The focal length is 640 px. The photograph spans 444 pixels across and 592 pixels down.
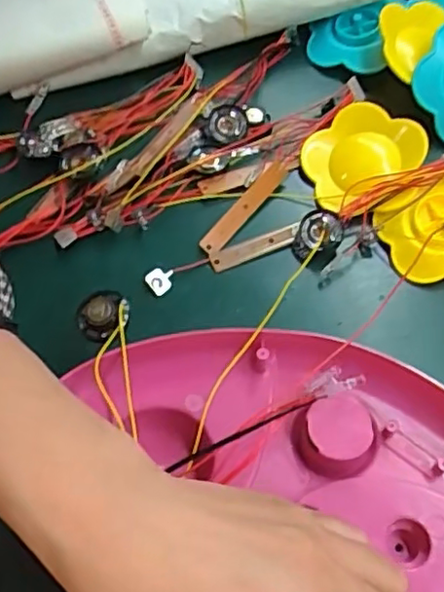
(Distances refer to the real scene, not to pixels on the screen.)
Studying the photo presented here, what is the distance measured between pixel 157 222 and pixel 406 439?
20.3cm

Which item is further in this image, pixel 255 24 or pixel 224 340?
pixel 255 24

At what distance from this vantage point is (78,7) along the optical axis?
42.8 cm

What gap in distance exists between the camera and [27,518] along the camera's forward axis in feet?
0.738

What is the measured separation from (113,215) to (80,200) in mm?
25

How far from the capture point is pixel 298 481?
30.0cm

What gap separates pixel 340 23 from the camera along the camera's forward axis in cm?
47.8

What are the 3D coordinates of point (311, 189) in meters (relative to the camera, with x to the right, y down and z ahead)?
(0.060, -0.071, 0.423)

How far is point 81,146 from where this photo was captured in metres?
0.420

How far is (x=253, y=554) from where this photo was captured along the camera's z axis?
22.0cm

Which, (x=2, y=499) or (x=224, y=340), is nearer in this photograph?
(x=2, y=499)

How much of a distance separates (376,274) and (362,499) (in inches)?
6.04

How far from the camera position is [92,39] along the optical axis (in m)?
0.436

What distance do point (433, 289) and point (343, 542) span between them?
0.631ft

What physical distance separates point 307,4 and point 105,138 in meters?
0.181

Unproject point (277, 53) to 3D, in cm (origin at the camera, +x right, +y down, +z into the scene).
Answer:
(4.2, -18.1, 47.8)

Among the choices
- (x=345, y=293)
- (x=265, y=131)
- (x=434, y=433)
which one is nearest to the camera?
(x=434, y=433)

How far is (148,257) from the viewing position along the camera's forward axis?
391 millimetres

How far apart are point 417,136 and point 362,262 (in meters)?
0.090

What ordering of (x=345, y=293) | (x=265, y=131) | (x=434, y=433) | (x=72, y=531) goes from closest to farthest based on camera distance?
(x=72, y=531) → (x=434, y=433) → (x=345, y=293) → (x=265, y=131)

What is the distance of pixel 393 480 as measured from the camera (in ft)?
0.969

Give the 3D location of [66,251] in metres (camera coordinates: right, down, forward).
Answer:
(-0.093, -0.027, 0.397)

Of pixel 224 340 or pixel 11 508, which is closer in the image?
pixel 11 508
